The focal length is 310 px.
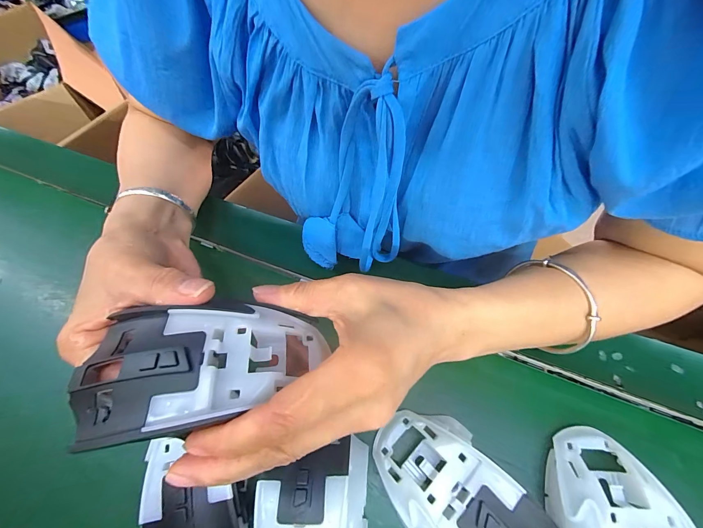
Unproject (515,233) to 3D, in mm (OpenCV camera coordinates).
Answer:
(101, -19, 190)

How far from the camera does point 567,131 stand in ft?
0.451

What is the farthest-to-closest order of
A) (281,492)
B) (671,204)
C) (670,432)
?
(670,432) → (281,492) → (671,204)

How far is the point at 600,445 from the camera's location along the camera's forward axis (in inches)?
7.73

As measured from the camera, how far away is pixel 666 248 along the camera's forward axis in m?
0.203

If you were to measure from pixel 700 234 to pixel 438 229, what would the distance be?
13.8 centimetres

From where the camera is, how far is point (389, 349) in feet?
0.444

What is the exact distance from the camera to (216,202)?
0.315m

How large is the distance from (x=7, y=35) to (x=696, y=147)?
1.775m

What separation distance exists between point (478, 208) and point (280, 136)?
0.135m

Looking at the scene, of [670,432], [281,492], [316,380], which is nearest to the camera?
[316,380]

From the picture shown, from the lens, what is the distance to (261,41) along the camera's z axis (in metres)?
0.171

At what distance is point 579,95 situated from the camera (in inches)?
4.89

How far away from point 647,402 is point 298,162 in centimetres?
29.6

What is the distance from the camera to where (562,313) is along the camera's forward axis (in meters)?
0.192

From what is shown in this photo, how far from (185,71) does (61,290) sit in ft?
0.750

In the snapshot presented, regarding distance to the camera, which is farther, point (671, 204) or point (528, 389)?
point (528, 389)

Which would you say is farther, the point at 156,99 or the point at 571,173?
the point at 156,99

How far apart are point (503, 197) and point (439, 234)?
0.046m

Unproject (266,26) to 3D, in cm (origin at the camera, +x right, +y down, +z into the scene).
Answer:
(-4.6, -12.7, 16.5)

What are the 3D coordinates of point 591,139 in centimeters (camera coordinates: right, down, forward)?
(10.4, -5.4, 13.4)

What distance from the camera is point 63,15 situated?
1021 mm
